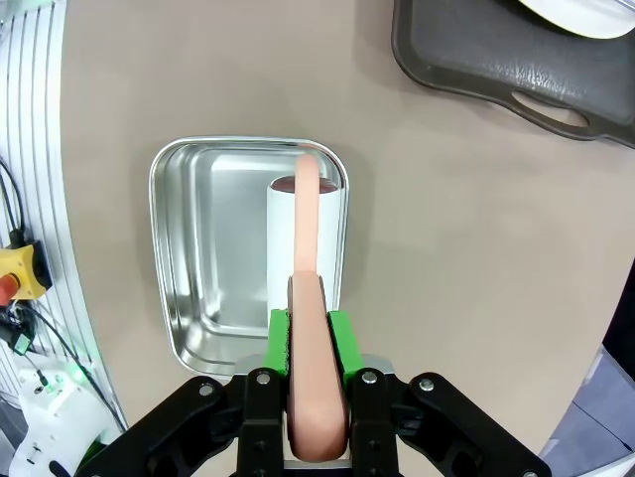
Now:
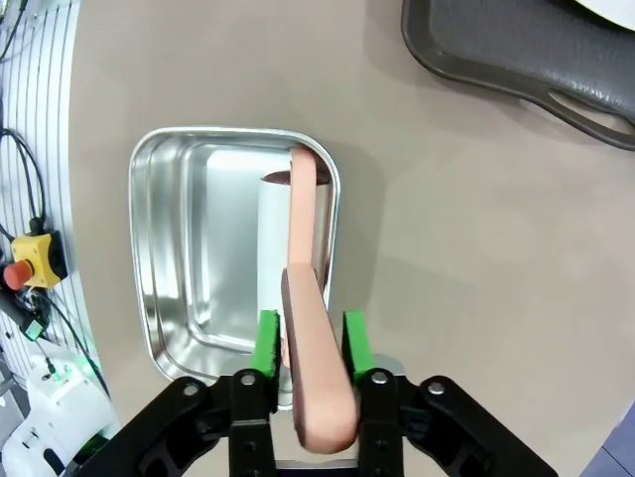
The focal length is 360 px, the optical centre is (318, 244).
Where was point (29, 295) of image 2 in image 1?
[13, 309]
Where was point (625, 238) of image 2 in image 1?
[580, 211]
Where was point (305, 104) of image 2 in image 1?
[302, 111]
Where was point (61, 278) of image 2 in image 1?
[46, 288]
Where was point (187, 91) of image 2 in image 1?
[188, 100]
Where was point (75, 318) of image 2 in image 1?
[63, 326]
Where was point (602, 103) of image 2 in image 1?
[558, 100]
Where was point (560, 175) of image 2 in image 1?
[521, 162]
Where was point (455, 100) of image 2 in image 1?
[433, 103]
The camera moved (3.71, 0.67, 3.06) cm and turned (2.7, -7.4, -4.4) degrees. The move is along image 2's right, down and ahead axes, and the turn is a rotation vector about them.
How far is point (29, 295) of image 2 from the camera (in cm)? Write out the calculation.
In image 1: (13, 309)
Lens distortion: too large to triangulate
Depth: about 48.2 cm
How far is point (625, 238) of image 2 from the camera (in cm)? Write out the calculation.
In image 1: (580, 211)
Lens distortion: too large to triangulate
Depth: about 21.5 cm
